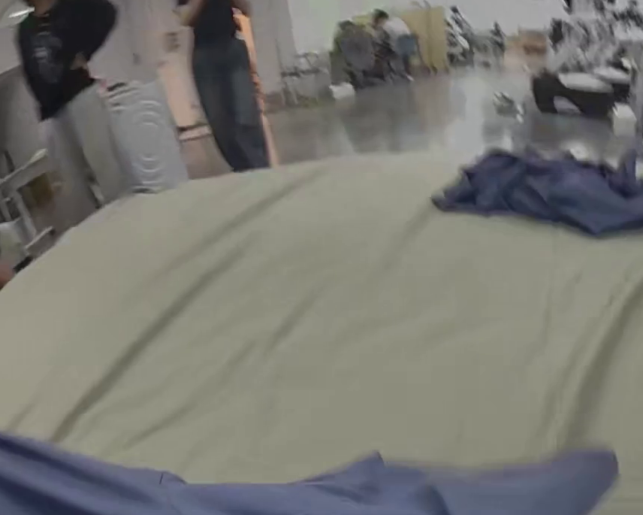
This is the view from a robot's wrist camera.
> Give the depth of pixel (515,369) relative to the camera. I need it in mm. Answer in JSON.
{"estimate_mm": 306}
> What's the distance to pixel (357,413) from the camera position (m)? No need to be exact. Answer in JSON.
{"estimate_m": 0.31}
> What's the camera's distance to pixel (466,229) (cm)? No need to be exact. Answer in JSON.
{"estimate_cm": 54}
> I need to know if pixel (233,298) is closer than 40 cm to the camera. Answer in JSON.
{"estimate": false}
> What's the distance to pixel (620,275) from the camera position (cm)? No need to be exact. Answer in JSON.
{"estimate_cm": 38}
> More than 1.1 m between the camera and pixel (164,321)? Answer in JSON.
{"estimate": false}
